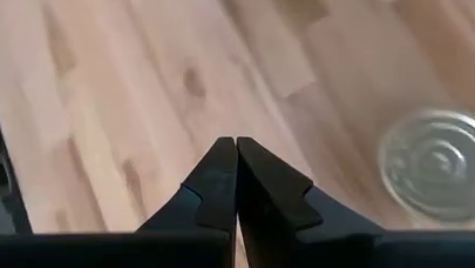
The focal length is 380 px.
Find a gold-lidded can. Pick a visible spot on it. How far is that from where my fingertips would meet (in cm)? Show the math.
Where the fingertips would meet: pixel (239, 151), depth ≈ 10.9 cm
Gold-lidded can: pixel (445, 156), depth ≈ 31.2 cm
Ahead = object depth − fingertip depth = 31.2 − 10.9 = 20.3 cm
Right of the fingertips ≈ 19.0 cm
Down from the fingertips ≈ 3.9 cm
Distance = √(ahead² + right² + down²) = √(20.3² + 19.0² + 3.9²) = 28.1 cm
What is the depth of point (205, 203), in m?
0.07
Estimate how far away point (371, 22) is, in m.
0.34
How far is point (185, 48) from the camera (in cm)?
40.2
